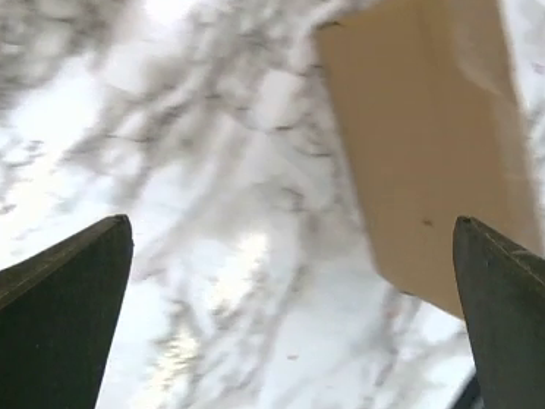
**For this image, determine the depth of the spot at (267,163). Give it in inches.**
Around 15.1 inches.

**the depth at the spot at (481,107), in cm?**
The depth is 22.9 centimetres.

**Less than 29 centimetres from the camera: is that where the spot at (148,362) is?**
No.

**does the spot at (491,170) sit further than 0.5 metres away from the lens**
No.

